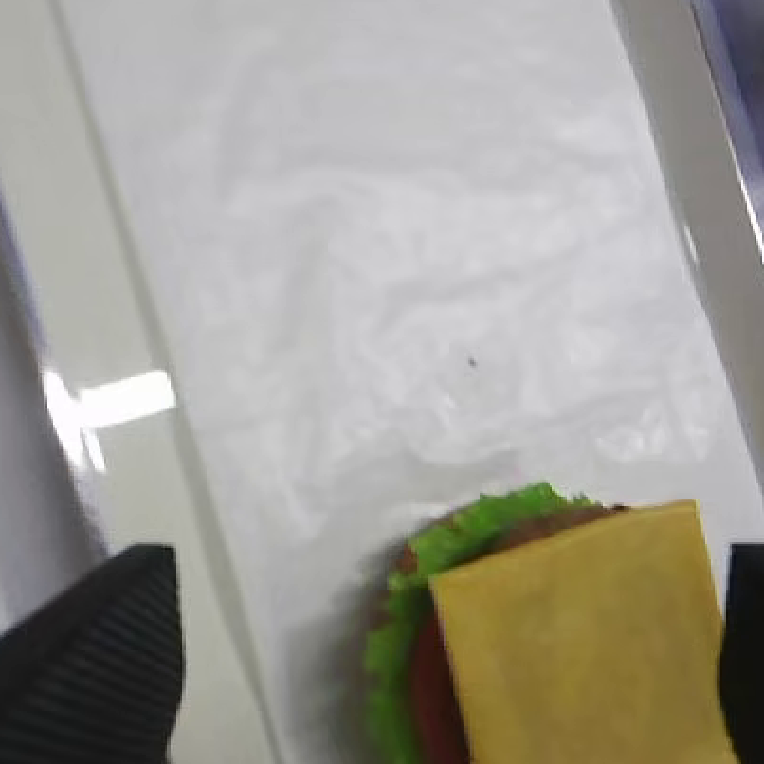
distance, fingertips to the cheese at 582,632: 141 mm.
